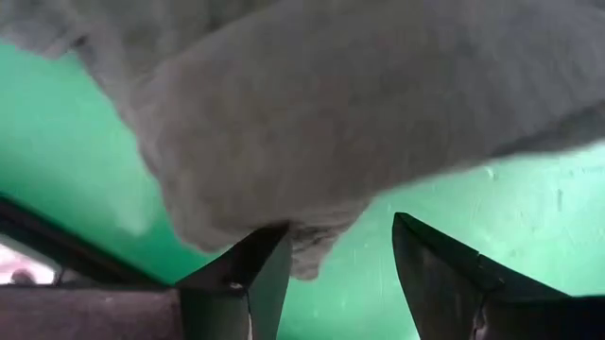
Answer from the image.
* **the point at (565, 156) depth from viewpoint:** 127 mm
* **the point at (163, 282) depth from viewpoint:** 156 mm
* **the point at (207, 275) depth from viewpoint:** 63 mm
